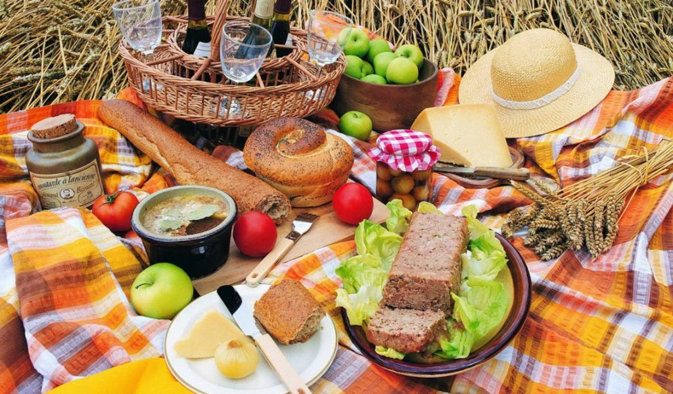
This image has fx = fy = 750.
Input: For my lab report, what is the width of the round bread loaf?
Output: 0.188 m
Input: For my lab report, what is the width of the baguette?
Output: 0.068 m
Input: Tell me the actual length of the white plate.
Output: 0.222 m
